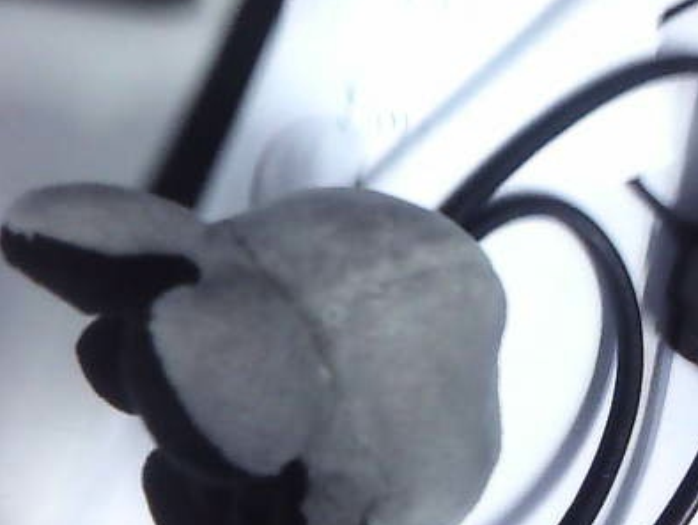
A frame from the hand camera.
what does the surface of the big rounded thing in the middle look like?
it looks soft and slightly mottled, with a faint crease or seam running across it.
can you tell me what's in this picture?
a rounded grey object with dark lobed parts on its left sits in front of a bright white surface, with black cable-like loops to the right and a dark bar behind it.
When you look at this picture and think about how far things are from the camera, which would you say is nearer, the surface at (544,45) or the spot at pixel (342,348)?
spot at pixel (342,348)
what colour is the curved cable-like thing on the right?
black
Give me the range from the camera to the surface at (603,486). In cm, please.
21.9
